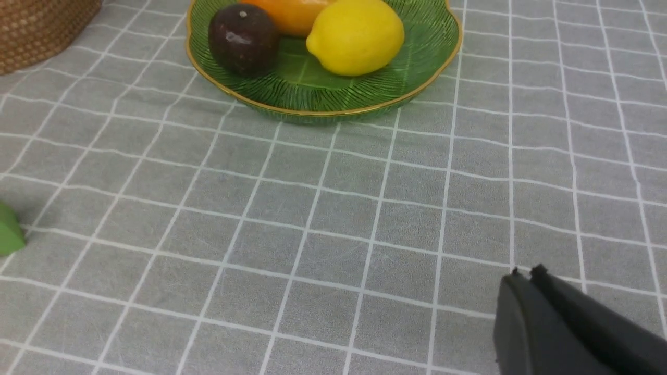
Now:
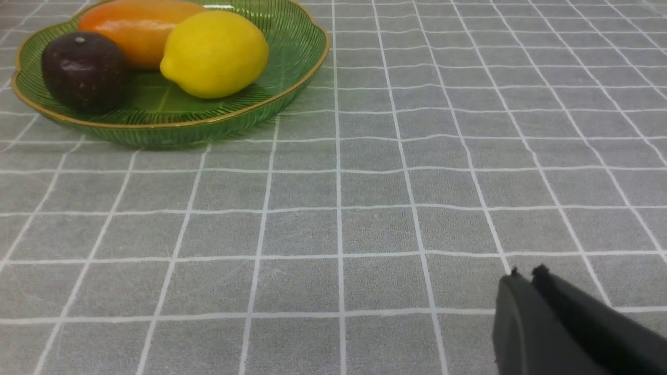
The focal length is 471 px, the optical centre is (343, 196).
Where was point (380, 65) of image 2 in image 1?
[505, 57]
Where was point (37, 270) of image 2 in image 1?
[204, 219]
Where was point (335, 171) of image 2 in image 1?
[446, 170]
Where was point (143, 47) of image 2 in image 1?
[291, 17]
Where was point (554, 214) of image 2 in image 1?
[642, 251]
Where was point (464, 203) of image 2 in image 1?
[559, 224]
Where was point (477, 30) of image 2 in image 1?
[613, 27]
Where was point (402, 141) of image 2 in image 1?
[513, 148]
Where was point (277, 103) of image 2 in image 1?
[406, 99]
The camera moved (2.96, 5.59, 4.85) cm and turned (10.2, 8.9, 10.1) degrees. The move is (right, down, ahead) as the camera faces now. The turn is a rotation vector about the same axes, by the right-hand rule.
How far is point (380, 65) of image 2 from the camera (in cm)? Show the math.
Same point in image 1: (505, 57)
Lens distortion: small
Corrected for the turn = (505, 57) rotated by (-10.2, -8.9, -10.1) degrees = (405, 130)
Parallax in y = 130 - 65 = 65 px
Pixels from centre = 130 - 196 = -66 px
Depth = (focal length * move down - pixels from centre * move ahead) / parallax = (471 * 5.59 - (-66) * 4.85) / 65 = (2632.89 - (-320.1)) / 65 = 2952.99 / 65 = 45.4 cm
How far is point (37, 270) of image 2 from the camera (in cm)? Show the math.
Same point in image 1: (204, 219)
Lens distortion: small
Corrected for the turn = (204, 219) rotated by (-10.2, -8.9, -10.1) degrees = (129, 342)
Parallax in x = 129 - 37 = 92 px
Pixels from centre = 129 - 343 = -214 px
Depth = (focal length * move right - pixels from centre * move ahead) / parallax = (471 * 2.96 - (-214) * 4.85) / 92 = (1394.16 - (-1037.9)) / 92 = 2432.06 / 92 = 26.4 cm
